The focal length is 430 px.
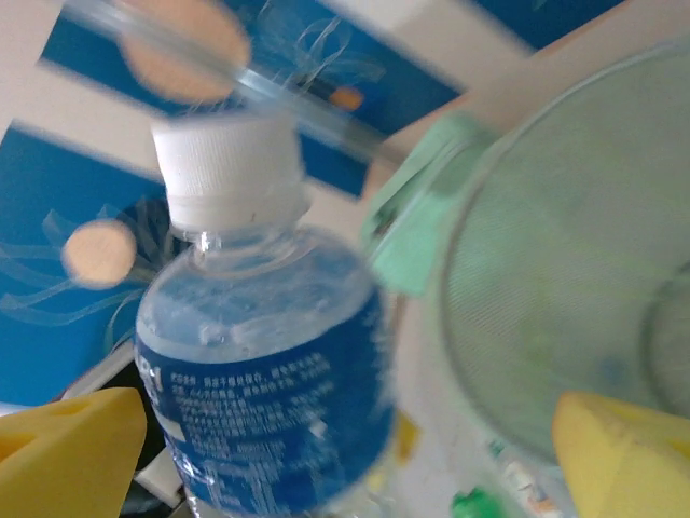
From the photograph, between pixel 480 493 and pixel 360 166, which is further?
pixel 360 166

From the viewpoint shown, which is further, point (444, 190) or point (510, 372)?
point (444, 190)

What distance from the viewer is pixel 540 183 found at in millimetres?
359

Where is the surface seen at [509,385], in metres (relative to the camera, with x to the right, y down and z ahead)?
(0.125, 0.095, 0.317)

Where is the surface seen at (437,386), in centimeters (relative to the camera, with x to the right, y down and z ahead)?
(16.1, 21.9, 72.4)

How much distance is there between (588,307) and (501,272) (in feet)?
0.381

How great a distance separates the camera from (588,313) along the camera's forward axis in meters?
0.419

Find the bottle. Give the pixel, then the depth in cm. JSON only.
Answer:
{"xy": [259, 378], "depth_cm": 10.9}

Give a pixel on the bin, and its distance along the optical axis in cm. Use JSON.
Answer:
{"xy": [570, 270], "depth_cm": 40.3}

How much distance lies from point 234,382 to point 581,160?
13.53 inches

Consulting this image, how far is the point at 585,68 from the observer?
58.7cm

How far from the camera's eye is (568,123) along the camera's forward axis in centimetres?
32.0

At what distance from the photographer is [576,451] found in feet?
0.283

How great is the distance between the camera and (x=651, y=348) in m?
0.446

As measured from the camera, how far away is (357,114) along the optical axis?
0.855 m

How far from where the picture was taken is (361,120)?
2.864 ft

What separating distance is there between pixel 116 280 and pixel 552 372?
0.648m

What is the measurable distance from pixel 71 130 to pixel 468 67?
63.6 cm

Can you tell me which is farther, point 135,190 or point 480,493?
point 135,190
